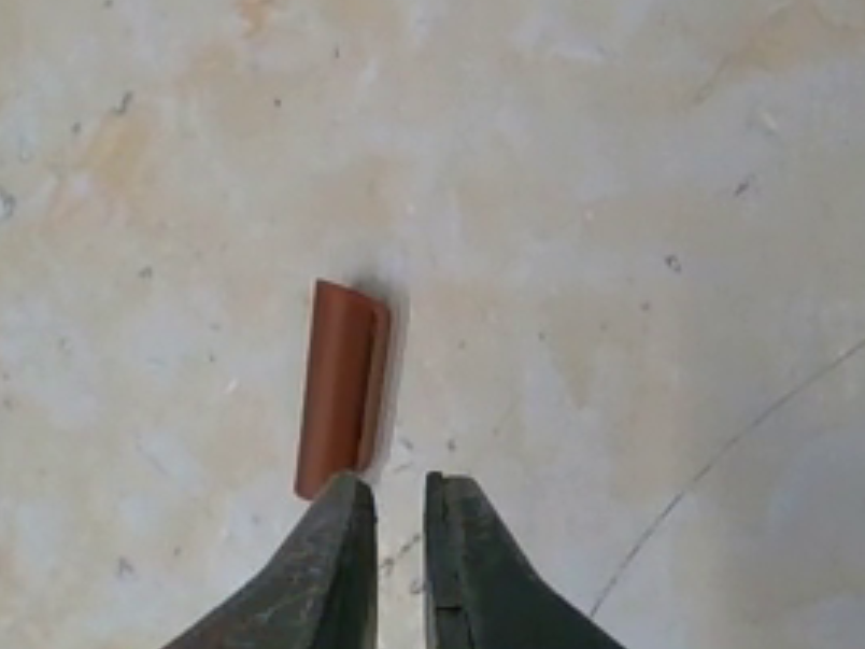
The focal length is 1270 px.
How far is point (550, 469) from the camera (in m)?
0.228
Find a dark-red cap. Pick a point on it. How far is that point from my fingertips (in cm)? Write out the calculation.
Where the fingertips would meet: at (403, 518), depth ≈ 14.9 cm
Dark-red cap: at (343, 389), depth ≈ 24.0 cm
Forward = object depth − fingertip depth = 24.0 − 14.9 = 9.1 cm
Right of the fingertips ≈ -1.4 cm
Down from the fingertips ≈ -1.2 cm
Total distance = √(forward² + right² + down²) = √(9.1² + (-1.4)² + (-1.2)²) = 9.3 cm
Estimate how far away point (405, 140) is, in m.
0.243
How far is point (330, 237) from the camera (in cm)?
25.1
